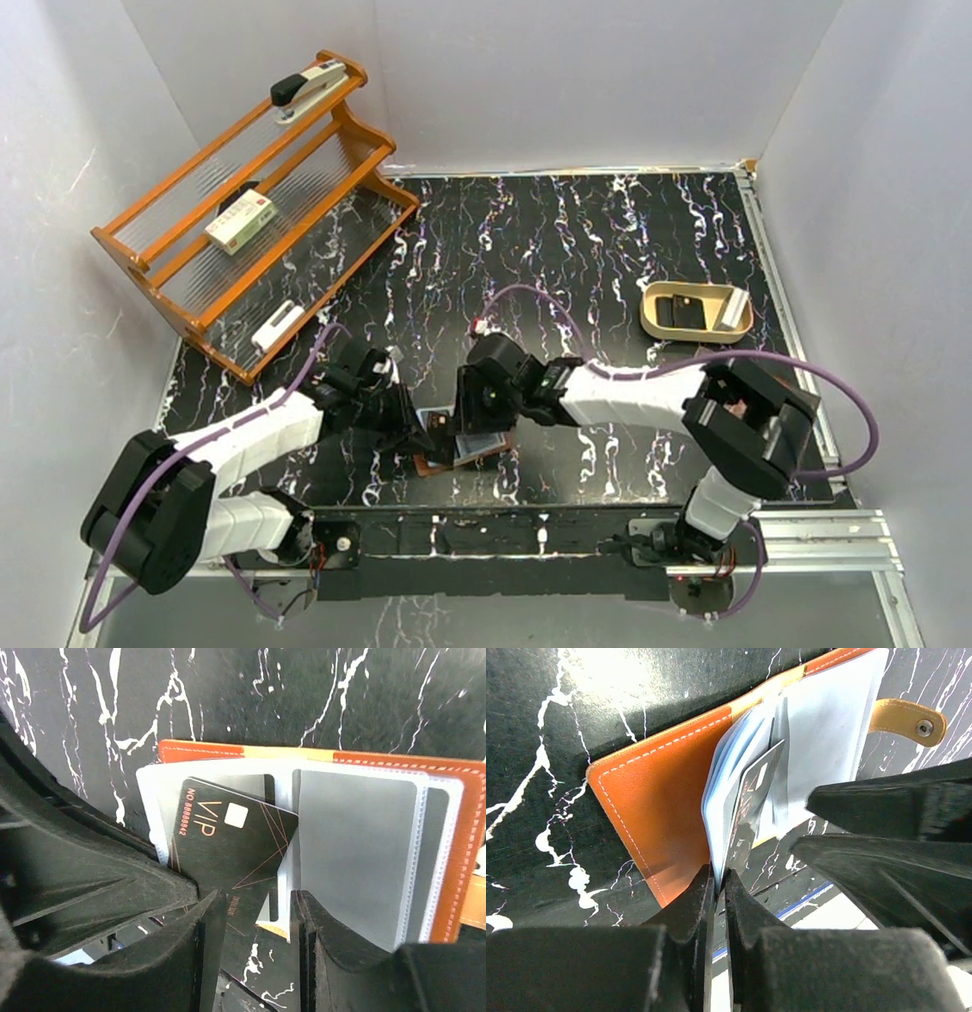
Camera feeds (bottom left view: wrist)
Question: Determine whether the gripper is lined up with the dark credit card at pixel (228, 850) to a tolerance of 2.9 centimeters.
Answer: yes

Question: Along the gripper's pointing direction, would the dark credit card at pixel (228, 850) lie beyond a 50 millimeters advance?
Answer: no

